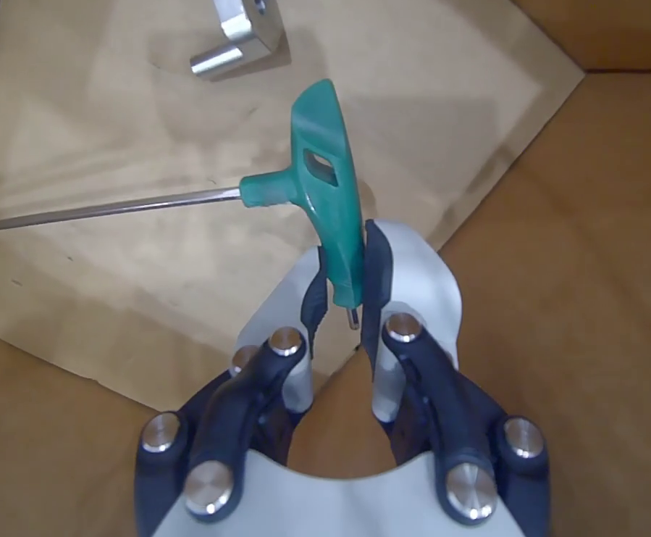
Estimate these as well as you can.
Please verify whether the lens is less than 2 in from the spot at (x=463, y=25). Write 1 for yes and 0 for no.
0
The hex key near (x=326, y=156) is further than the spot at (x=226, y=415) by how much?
1.3 in
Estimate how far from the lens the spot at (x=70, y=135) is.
5.9 in
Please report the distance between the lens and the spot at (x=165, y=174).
6.2 in
